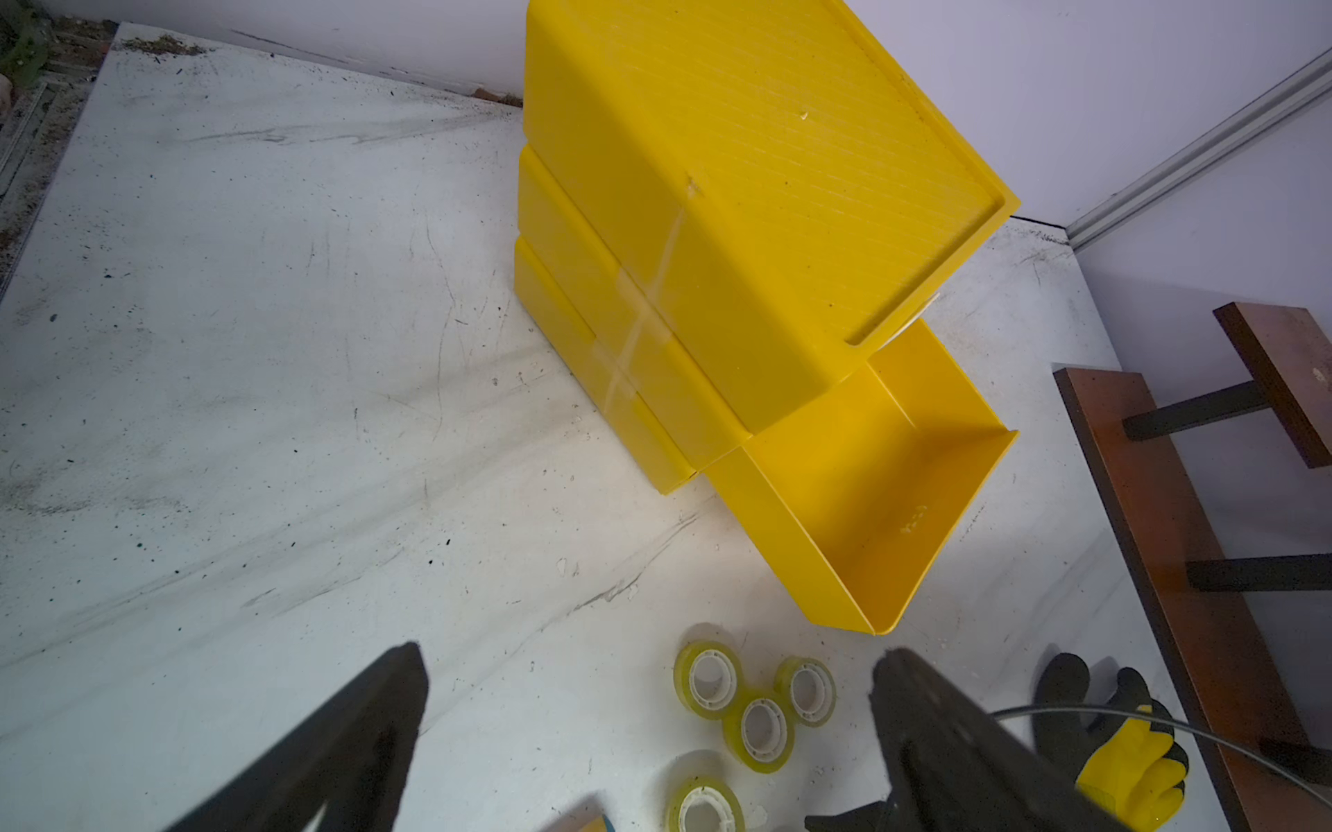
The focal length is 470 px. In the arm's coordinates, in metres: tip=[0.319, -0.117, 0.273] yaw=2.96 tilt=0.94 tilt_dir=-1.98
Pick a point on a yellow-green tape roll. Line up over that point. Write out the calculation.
Yellow-green tape roll: pixel (710, 683)
Going straight down, the gripper lands at: (543, 653)
Error right in the image ~ 0.121 m
Error up in the image ~ -0.019 m
Image right, in the arm's axes = (cos(yaw), sin(yaw)) = (cos(2.96), sin(2.96)) = (-0.984, 0.181)
Image up, in the arm's axes = (-sin(yaw), cos(yaw)) = (-0.181, -0.984)
Move = error right * image right + error up * image up = 0.121 * (-0.984, 0.181) + (-0.019) * (-0.181, -0.984) = (-0.116, 0.041) m
New position = tip + move = (0.319, -0.117) + (-0.116, 0.041) = (0.203, -0.076) m
Length of the move = sqrt((-0.116)**2 + 0.041**2) = 0.123 m
Lined up already (within 0.02 m)? 0.123 >= 0.02, so no
